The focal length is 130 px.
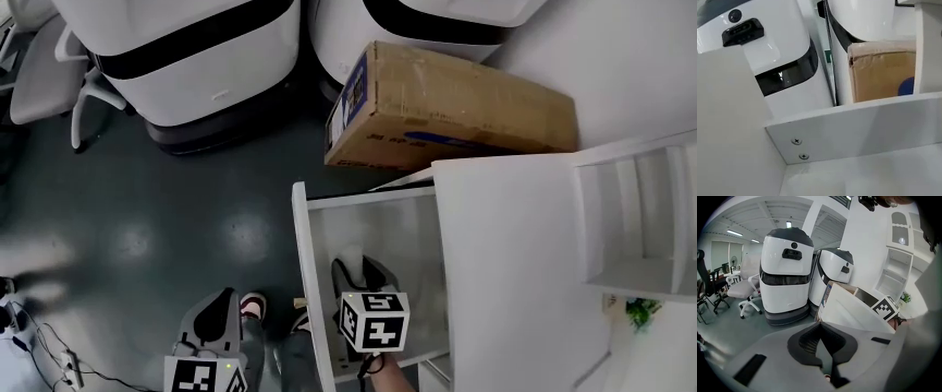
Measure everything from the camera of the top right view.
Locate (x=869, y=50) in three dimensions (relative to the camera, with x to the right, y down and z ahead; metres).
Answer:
(0.100, -0.101, 0.277)

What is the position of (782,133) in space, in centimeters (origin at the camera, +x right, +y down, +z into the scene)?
(-5.1, 4.5, 17.2)

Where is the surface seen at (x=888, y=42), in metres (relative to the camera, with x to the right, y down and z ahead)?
(0.163, -0.142, 0.314)

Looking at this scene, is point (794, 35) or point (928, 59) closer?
point (928, 59)

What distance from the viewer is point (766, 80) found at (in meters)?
0.559

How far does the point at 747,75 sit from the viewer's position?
0.555 ft

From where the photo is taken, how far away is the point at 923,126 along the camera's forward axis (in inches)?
5.95

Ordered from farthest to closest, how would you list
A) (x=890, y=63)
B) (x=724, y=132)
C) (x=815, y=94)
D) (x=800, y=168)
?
(x=815, y=94), (x=890, y=63), (x=800, y=168), (x=724, y=132)

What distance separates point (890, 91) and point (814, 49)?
47.0 cm

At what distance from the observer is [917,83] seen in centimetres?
16.1

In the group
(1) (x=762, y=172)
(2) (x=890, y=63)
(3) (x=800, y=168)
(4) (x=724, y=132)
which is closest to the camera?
(4) (x=724, y=132)

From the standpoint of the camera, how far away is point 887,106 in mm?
147

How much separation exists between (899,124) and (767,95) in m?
0.528

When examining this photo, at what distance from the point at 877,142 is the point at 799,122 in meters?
0.106

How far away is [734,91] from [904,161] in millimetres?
229

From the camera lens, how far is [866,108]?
0.151 m

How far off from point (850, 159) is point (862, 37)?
0.468m

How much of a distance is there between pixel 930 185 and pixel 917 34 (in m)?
0.182

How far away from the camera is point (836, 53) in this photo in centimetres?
68.8

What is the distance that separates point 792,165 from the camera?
0.192 m

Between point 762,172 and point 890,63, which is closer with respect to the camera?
point 762,172

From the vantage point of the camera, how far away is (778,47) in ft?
1.772

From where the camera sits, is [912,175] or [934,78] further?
[934,78]
